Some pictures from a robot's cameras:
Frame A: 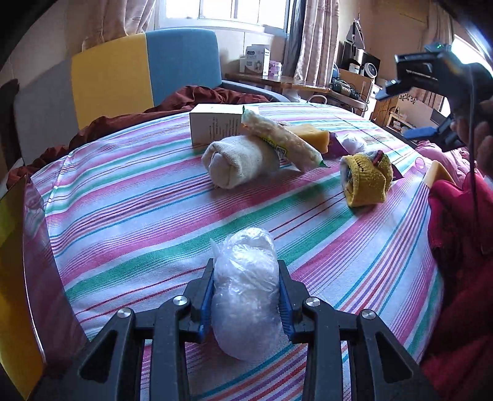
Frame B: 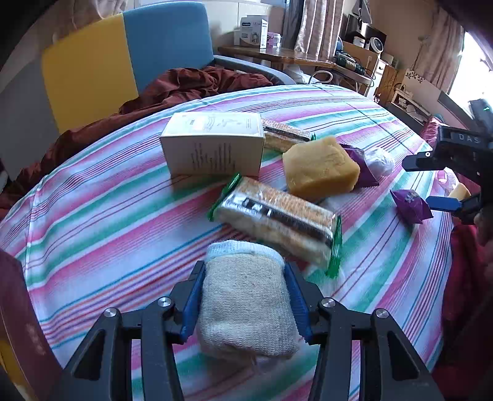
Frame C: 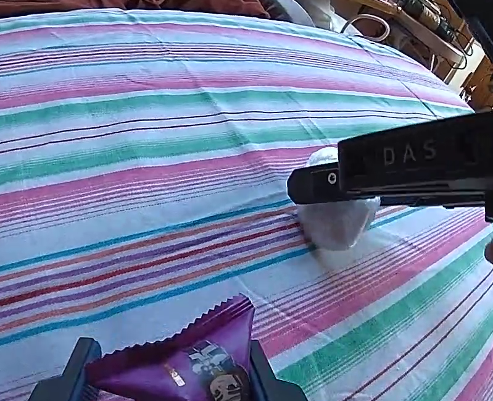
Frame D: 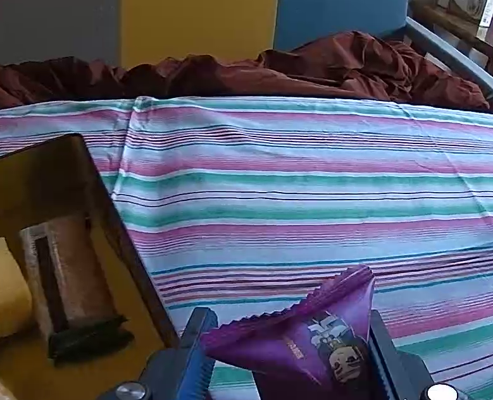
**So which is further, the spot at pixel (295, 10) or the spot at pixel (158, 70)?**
spot at pixel (295, 10)

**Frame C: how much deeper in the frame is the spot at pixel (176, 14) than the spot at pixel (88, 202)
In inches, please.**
8

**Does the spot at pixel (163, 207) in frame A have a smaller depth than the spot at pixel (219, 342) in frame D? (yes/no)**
No.

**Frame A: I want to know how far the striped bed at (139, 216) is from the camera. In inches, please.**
6

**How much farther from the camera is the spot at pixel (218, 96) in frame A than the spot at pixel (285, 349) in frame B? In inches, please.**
20

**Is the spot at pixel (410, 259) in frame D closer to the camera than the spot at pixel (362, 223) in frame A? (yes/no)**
No.

